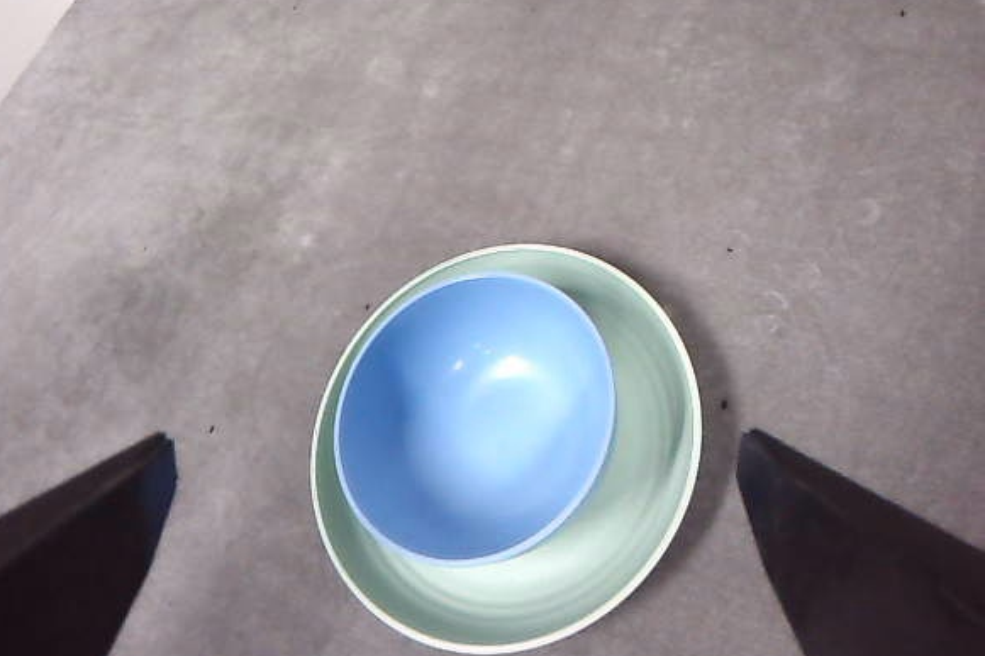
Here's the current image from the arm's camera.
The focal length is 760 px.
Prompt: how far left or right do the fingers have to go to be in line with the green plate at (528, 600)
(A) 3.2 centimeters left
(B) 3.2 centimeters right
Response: B

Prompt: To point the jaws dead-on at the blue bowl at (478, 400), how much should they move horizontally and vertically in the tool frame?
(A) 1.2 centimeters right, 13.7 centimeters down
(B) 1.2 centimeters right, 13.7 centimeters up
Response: A

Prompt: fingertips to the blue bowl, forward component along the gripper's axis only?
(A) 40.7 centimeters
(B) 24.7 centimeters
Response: B

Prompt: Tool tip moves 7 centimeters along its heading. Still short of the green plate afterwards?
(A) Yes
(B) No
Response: A

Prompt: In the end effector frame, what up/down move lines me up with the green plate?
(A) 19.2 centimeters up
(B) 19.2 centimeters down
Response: B

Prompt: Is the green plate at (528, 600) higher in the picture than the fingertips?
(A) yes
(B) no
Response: B

